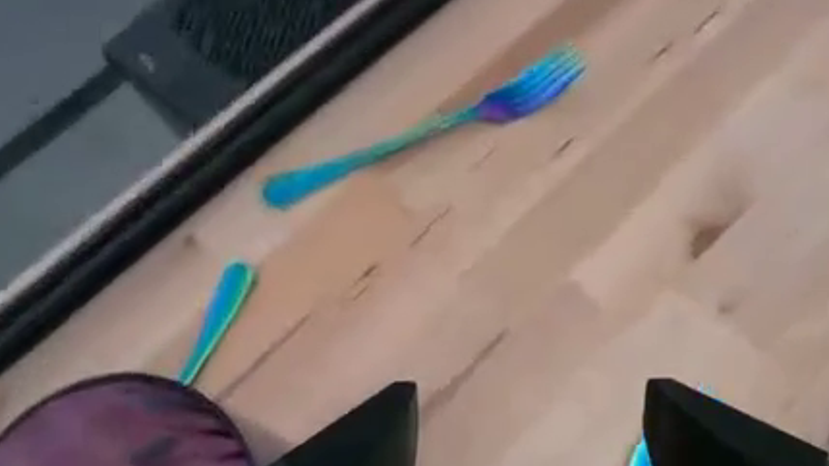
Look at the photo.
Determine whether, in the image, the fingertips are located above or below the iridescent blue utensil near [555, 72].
below

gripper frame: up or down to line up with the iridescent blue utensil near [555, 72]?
up

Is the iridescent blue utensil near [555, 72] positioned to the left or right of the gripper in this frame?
right

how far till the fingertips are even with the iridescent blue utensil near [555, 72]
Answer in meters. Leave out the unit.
0.316

